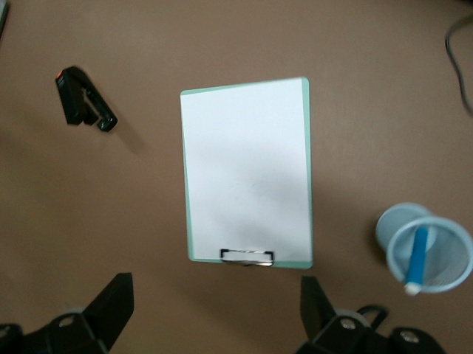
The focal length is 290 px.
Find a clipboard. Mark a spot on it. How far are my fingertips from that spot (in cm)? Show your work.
Where the fingertips would meet: at (219, 282), depth: about 16.4 cm
Clipboard: at (247, 130), depth: about 48.1 cm
Ahead = object depth - fingertip depth = 48.1 - 16.4 = 31.7 cm
Right of the fingertips: about 2.6 cm
Down from the fingertips: about -13.9 cm
Distance = sqrt(ahead^2 + right^2 + down^2) = sqrt(31.7^2 + 2.6^2 + (-13.9)^2) = 34.7 cm
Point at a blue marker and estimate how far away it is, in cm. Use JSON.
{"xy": [414, 278], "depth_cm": 33.5}
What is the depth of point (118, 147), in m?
0.56
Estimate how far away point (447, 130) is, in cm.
40.2
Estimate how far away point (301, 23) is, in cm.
44.4
